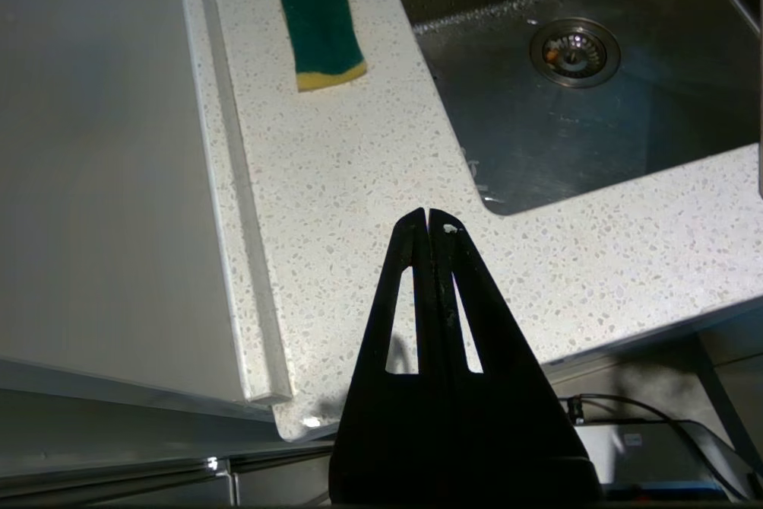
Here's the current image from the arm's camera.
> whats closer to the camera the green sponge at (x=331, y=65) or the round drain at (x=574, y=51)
The green sponge, it seems.
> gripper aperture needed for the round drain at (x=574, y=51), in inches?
Close to 4.7 in.
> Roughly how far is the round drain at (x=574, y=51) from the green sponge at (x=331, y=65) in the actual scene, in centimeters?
About 44.2 cm apart.
